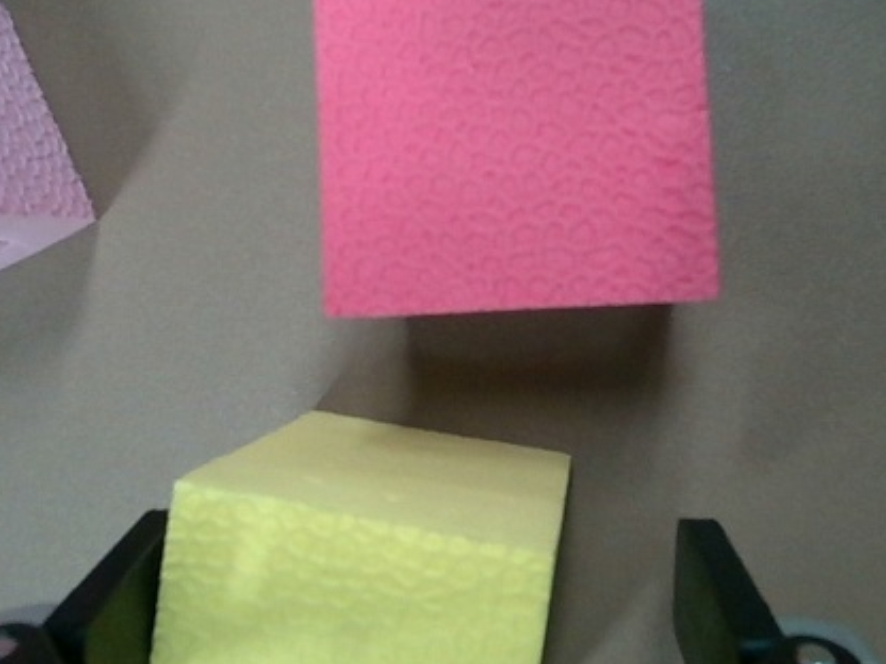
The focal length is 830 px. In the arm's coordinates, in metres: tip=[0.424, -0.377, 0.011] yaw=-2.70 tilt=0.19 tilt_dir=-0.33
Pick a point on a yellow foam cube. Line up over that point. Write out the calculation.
Yellow foam cube: at (358, 567)
Where the gripper would land: (433, 559)
Offset right in the picture ≈ -0.003 m
Offset up in the picture ≈ 0.013 m
Picture right, in the arm's axes = (cos(yaw), sin(yaw)) = (cos(-2.70), sin(-2.70)) = (-0.904, -0.427)
Picture up, in the arm's axes = (-sin(yaw), cos(yaw)) = (0.427, -0.904)
Move = offset right · picture right + offset up · picture up = -0.003 · (-0.904, -0.427) + 0.013 · (0.427, -0.904) = (0.008, -0.010) m
Goal = tip + move = (0.424, -0.377) + (0.008, -0.010) = (0.432, -0.387) m
Distance to move = √(0.008² + (-0.010)²) = 0.013 m
Lined up before the move (within 0.02 m)? 0.013 < 0.02, so yes
